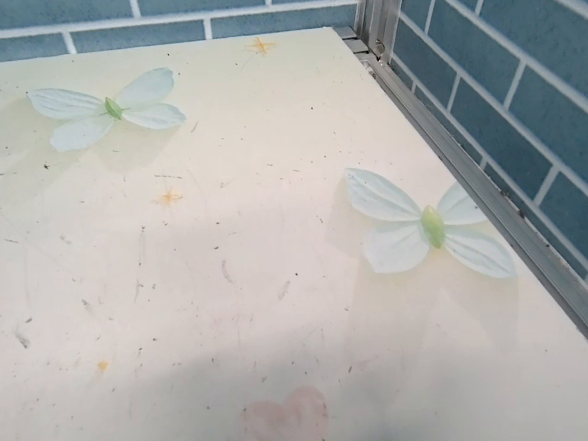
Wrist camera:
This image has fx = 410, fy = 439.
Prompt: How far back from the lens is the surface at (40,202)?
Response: About 24.8 centimeters

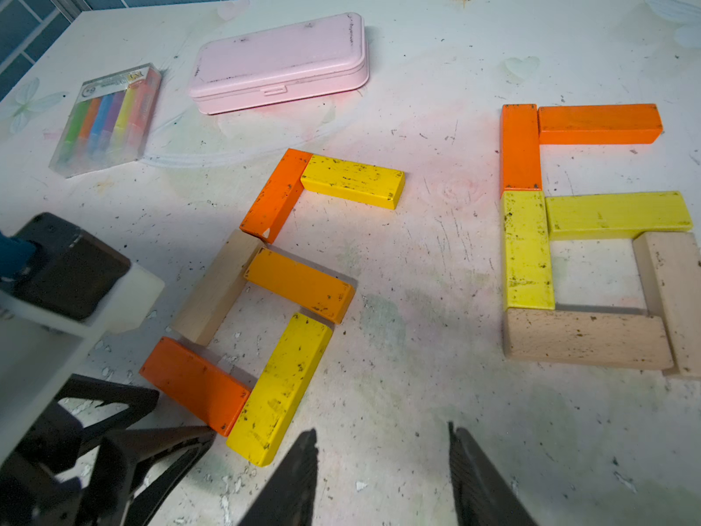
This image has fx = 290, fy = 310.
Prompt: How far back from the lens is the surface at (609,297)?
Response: About 18.7 centimeters

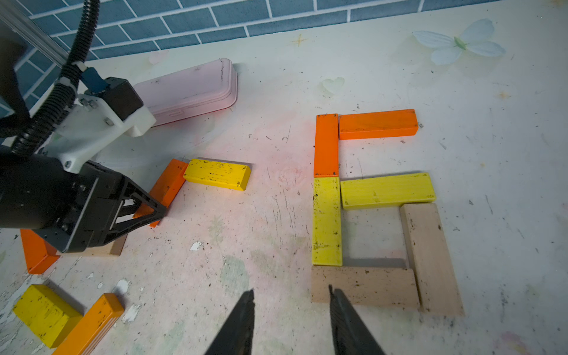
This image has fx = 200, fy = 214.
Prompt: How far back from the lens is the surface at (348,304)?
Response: About 8.1 centimeters

